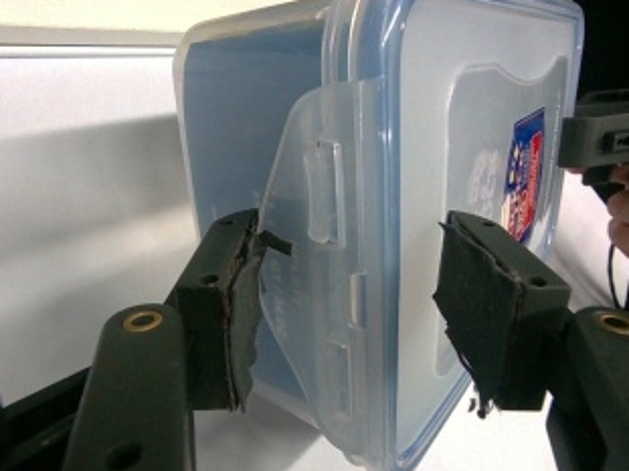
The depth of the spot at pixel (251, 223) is 4.2 in.
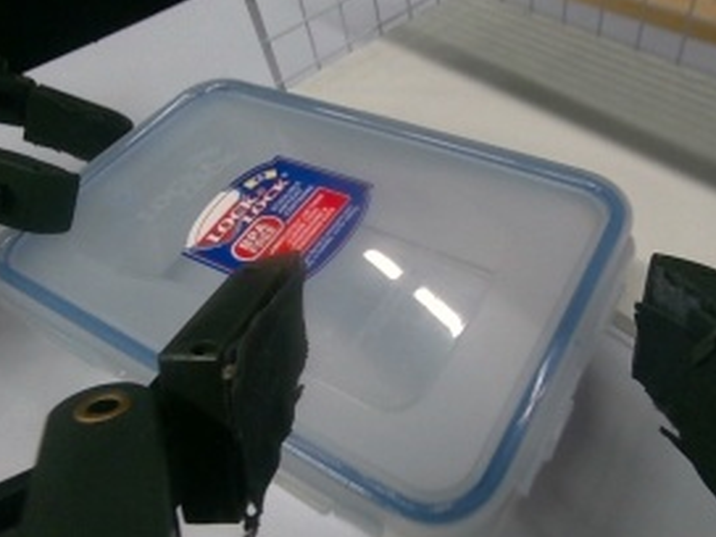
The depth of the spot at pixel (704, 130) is 10.0 in.
